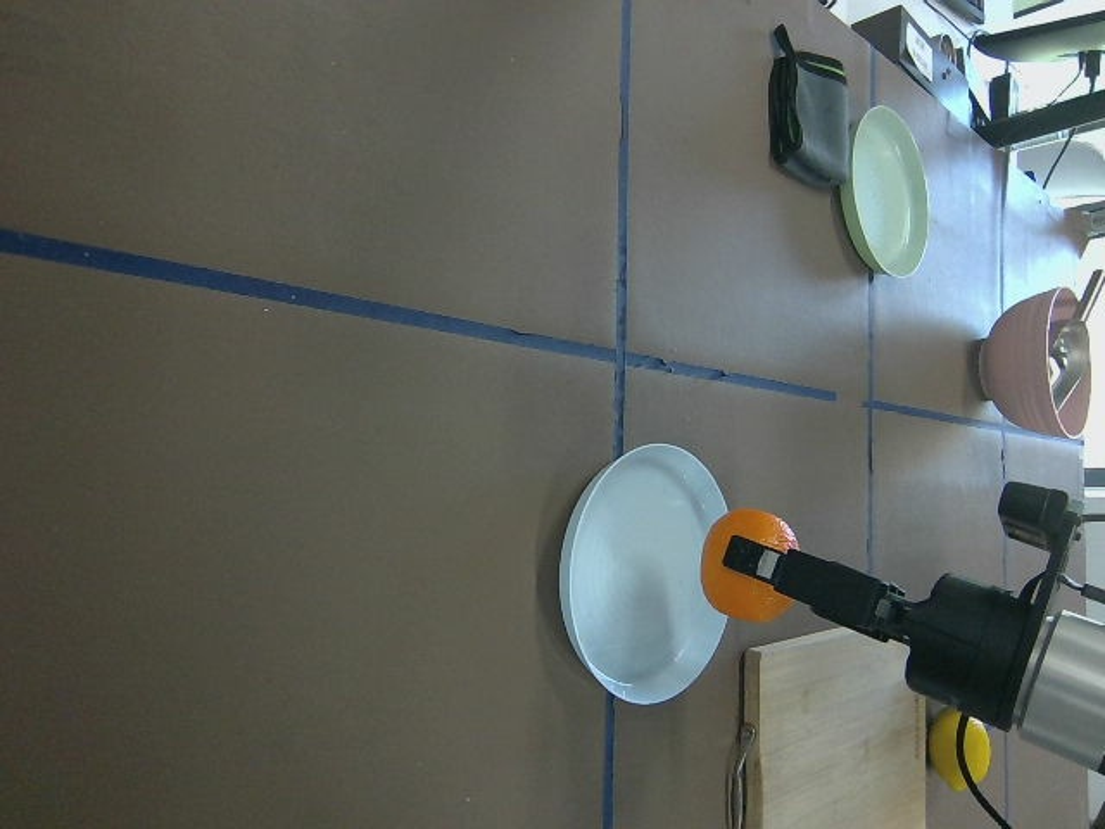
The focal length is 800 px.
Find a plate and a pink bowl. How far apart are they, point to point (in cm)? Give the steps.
Plate: at (643, 622), depth ≈ 59.5 cm
Pink bowl: at (1014, 349), depth ≈ 101.2 cm
Offset in the image plane ≈ 56.8 cm
Depth offset = 101.2 − 59.5 = 41.7 cm
Straight-line distance = √(offset in the image plane² + depth offset²) = √(56.8² + 41.7²) = 70.5 cm
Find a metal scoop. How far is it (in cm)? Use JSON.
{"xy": [1067, 353], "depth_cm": 111.6}
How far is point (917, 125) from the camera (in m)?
0.974
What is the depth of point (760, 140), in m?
0.732
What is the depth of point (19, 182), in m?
0.339
